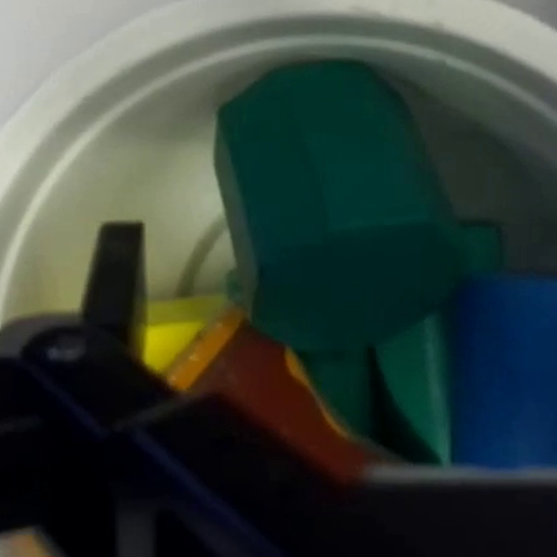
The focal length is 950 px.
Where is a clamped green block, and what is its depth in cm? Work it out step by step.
Pixel: (332, 195)
Opposite edges: (309, 63), (367, 346)
Apparent size = √((367 − 309)² + (346 − 63)²) = 289 px
True size ≈ 5.2 cm
Distance from the camera = focal length × true size / apparent size = 950 × 5.2 / 289 = 17.1 cm
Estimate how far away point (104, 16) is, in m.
0.240
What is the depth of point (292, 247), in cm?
15.5
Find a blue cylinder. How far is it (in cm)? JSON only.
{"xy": [539, 393], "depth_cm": 15.6}
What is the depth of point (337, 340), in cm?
17.0
